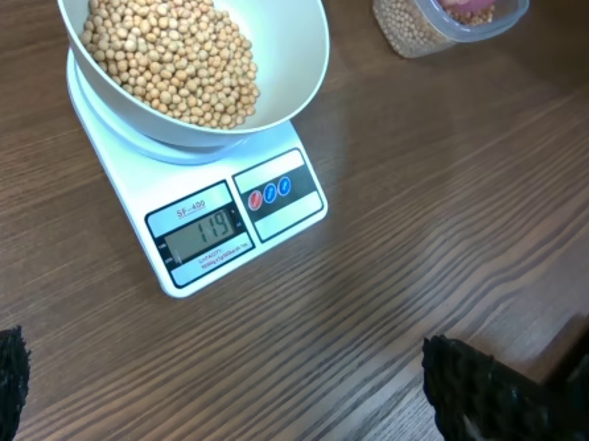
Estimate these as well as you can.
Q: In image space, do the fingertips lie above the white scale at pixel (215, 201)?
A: no
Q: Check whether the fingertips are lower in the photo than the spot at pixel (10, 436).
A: no
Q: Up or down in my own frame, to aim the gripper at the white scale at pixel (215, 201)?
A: down
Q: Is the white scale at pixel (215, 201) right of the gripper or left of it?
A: left
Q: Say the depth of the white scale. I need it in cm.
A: 30.7
